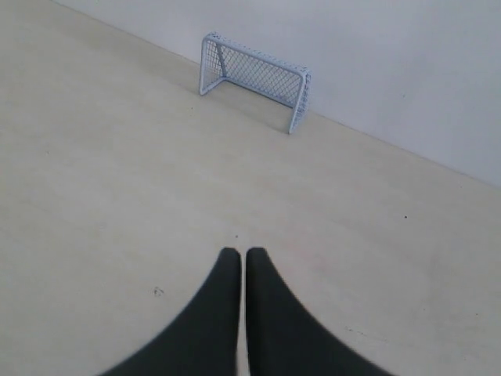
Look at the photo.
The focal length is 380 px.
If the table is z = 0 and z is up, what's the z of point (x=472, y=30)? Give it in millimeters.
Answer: Its height is 235 mm.
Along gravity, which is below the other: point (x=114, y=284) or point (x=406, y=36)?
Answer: It's point (x=114, y=284).
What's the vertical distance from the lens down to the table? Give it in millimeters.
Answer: It's 416 mm up.
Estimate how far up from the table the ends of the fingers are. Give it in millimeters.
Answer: I'd estimate 312 mm.
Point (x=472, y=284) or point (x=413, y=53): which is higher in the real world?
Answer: It's point (x=413, y=53).
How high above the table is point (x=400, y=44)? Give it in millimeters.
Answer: Its height is 183 mm.
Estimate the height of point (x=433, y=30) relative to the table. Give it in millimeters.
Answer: It's 218 mm up.
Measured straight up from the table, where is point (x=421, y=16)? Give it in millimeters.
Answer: Its height is 231 mm.
